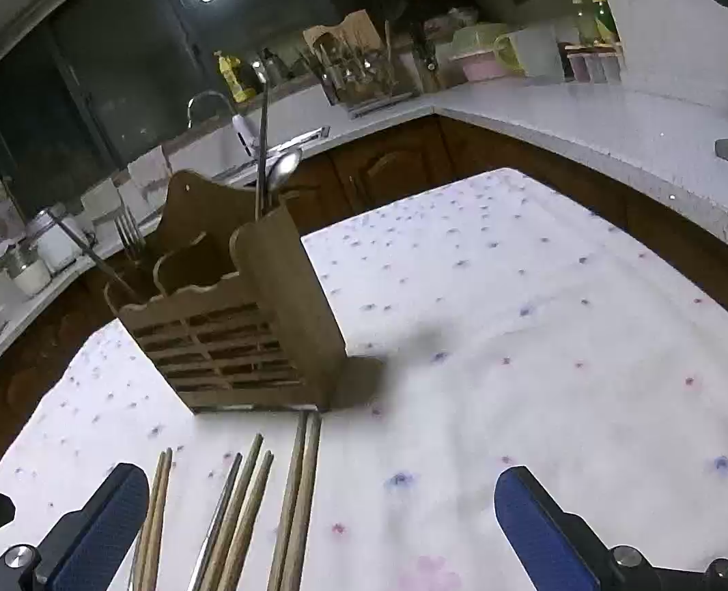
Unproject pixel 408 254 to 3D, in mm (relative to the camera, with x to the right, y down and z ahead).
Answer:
(48, -43, 446)

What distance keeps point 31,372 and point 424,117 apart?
1462 millimetres

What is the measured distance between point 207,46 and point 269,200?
189.3 centimetres

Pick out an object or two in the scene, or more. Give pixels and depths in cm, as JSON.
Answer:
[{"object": "flowered tablecloth", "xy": [548, 355], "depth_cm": 24.9}, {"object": "spoon", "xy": [285, 168], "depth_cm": 26.1}, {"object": "fork", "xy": [128, 233], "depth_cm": 30.8}, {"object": "wooden utensil holder", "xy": [235, 322], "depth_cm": 25.7}]

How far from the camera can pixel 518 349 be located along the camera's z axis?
0.869ft

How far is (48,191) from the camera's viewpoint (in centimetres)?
184.1

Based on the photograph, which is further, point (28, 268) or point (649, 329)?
point (28, 268)

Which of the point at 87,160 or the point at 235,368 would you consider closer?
the point at 235,368

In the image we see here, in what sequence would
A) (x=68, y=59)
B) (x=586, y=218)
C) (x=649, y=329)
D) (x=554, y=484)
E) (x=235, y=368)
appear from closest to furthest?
(x=554, y=484) → (x=649, y=329) → (x=235, y=368) → (x=586, y=218) → (x=68, y=59)

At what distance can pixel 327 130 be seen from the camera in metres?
1.474

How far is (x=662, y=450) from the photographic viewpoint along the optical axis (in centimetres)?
16.0

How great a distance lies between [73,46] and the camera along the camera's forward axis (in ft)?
5.011

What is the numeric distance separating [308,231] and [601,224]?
1.090 meters

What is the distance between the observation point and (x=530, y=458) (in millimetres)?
192

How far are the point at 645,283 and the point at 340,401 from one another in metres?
0.243

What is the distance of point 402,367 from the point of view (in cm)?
29.4

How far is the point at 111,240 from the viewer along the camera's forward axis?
1536 millimetres

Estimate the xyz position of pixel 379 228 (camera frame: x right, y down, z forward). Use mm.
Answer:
(21, -89, 550)
